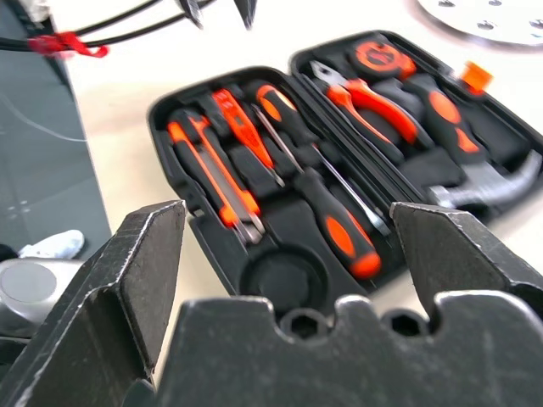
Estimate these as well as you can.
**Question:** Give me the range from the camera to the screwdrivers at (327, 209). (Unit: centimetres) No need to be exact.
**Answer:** 23

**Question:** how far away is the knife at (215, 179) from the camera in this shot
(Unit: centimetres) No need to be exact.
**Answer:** 25

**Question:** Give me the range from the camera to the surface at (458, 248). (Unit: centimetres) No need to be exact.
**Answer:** 7

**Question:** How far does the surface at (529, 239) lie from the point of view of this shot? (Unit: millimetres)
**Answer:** 237

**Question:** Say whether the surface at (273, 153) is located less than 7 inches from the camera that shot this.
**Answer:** No

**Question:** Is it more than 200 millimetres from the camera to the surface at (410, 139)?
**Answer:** Yes

